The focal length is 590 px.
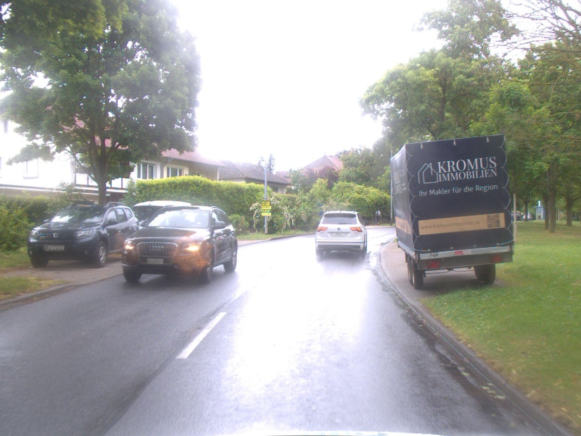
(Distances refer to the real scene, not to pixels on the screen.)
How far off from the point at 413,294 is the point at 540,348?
508 centimetres

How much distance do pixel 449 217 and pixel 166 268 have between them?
6.08m

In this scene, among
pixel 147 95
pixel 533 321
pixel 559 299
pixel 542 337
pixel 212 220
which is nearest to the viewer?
pixel 542 337

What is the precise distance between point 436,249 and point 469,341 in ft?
13.4

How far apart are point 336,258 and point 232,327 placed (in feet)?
41.7

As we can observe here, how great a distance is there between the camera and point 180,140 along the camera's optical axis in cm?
2217

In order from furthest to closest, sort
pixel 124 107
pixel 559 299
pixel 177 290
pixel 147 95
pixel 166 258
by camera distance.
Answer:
1. pixel 124 107
2. pixel 147 95
3. pixel 166 258
4. pixel 177 290
5. pixel 559 299

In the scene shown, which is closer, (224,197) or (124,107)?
(124,107)

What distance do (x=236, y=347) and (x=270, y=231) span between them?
101ft

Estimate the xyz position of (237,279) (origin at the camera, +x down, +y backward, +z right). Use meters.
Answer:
(1.39, -13.82, -1.25)

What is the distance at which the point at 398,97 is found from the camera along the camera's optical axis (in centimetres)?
3016

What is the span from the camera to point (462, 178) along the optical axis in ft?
35.2

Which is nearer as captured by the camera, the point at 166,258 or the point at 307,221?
the point at 166,258

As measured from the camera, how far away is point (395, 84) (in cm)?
2811

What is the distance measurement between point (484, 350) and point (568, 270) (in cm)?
687

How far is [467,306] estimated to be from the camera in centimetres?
895

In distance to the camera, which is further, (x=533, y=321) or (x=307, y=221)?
(x=307, y=221)

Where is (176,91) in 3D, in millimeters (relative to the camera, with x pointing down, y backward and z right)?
(-4300, -20994, -4049)

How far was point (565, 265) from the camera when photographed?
42.8 feet

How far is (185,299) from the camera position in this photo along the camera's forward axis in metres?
10.5

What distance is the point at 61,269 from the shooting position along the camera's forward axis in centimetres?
1478

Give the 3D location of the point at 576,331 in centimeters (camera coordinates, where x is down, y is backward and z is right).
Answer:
(126, -673, 333)

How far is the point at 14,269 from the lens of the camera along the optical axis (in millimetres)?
14701
